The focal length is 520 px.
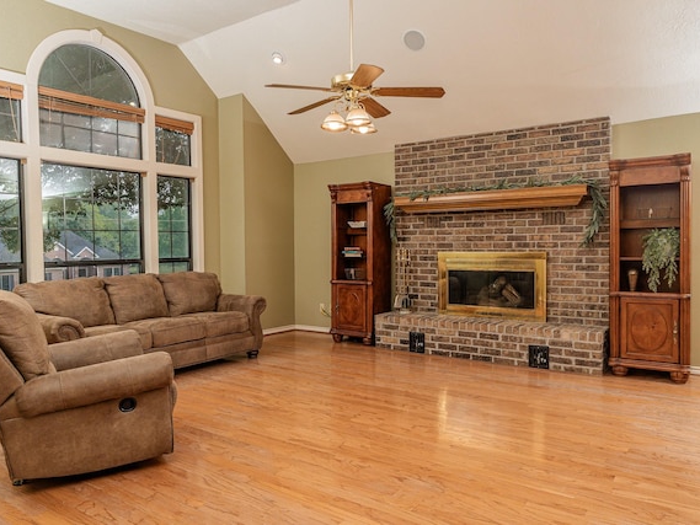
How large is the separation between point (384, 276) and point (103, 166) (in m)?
3.60

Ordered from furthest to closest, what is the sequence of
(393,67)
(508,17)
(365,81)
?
1. (393,67)
2. (508,17)
3. (365,81)

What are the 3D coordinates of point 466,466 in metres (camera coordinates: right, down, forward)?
(0.67, 1.17, 2.99)

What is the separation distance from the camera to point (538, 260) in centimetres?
590

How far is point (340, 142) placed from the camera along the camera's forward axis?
7.11 meters

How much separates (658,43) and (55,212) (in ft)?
19.8

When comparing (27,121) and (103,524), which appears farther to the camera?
(27,121)

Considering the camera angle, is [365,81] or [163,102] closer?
[365,81]

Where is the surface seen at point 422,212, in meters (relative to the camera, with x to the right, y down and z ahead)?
(0.90, -0.63, 6.53)

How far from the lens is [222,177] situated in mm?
7122

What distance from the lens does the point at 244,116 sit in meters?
6.97

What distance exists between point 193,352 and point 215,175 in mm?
2824

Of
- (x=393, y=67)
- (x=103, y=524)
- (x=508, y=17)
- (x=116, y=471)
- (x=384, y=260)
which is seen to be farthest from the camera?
(x=384, y=260)

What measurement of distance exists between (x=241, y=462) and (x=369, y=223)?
4.08 meters

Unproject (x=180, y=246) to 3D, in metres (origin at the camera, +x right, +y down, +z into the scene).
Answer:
(-2.22, -0.21, 6.76)

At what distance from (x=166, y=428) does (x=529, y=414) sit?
2567mm

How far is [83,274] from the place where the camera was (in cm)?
571

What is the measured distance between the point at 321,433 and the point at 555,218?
3721mm

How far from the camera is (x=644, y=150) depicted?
534 cm

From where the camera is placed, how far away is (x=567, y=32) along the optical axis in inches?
186

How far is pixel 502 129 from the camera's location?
6076 millimetres

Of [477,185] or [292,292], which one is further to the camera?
[292,292]

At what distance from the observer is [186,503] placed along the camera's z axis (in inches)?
100
